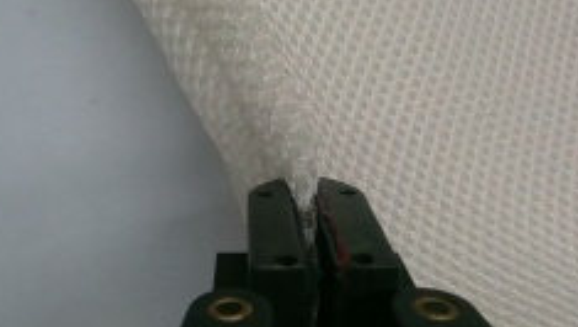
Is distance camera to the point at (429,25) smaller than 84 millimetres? No.
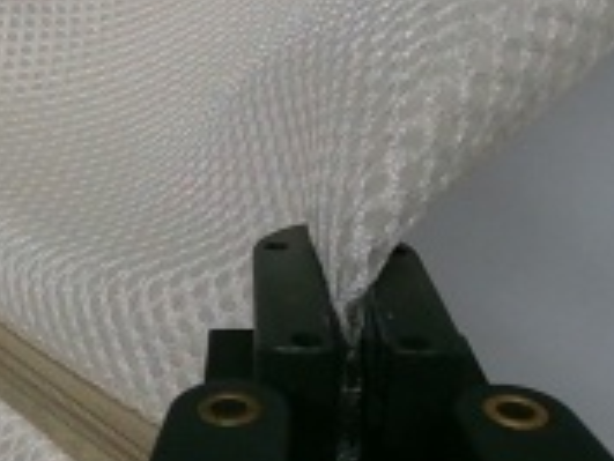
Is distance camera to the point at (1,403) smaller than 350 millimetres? Yes.
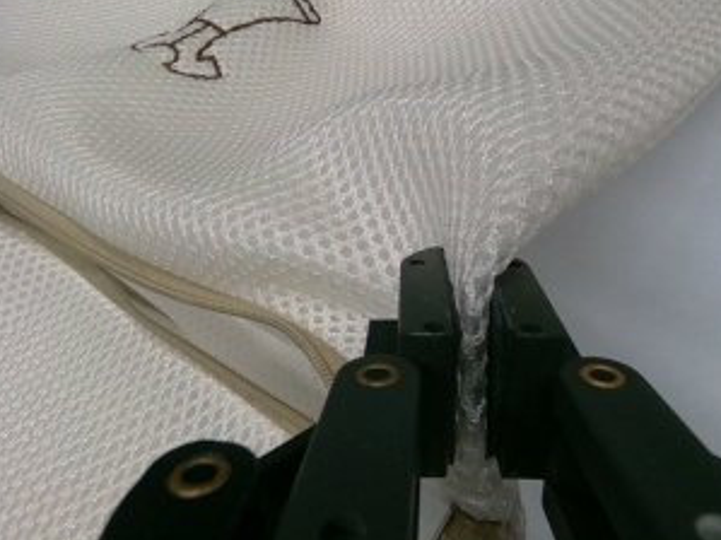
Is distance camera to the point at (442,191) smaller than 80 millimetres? No.
